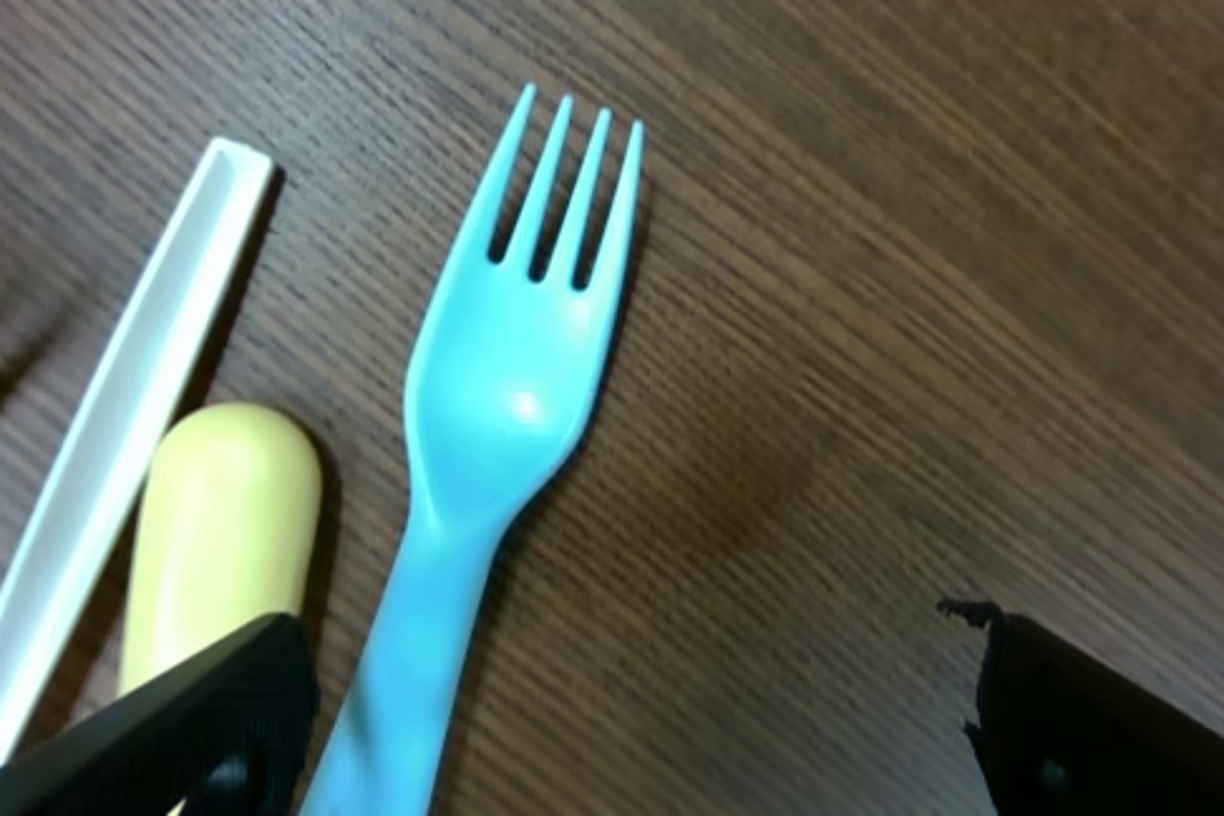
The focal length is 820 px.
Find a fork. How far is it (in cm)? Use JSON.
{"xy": [512, 346], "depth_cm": 11.4}
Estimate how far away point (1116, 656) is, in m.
0.13
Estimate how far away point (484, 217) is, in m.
0.11
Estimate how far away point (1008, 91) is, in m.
0.13
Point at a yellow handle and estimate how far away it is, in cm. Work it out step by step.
Pixel: (232, 479)
Edges: (138, 542), (307, 565)
Size in the image = √((307 − 138)² + (565 − 542)²) = 171 px
True size ≈ 2.2 cm
Distance = focal length × true size ÷ size in the image = 820 × 2.2 ÷ 171 = 10.5 cm
